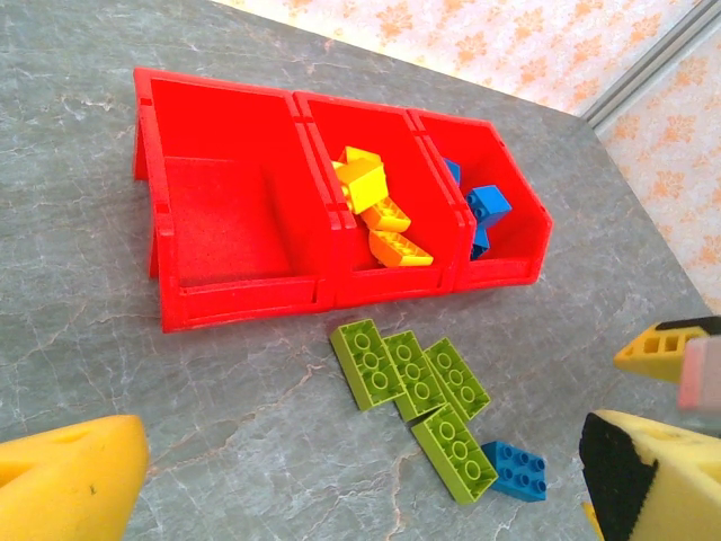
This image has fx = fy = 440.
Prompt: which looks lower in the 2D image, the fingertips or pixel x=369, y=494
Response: Pixel x=369, y=494

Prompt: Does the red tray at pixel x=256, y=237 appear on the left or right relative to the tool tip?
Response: Left

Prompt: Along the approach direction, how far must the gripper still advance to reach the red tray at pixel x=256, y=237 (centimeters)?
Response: 27.5 cm

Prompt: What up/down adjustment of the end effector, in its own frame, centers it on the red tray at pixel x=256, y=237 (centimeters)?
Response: Down by 6.3 cm

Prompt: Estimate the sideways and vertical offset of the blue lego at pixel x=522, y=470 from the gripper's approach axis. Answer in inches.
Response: Right by 5.0 in; down by 8.5 in

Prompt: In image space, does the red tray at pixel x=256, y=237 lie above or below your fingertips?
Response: Above

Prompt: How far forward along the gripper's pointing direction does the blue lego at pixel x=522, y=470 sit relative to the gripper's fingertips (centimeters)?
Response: 17.4 cm

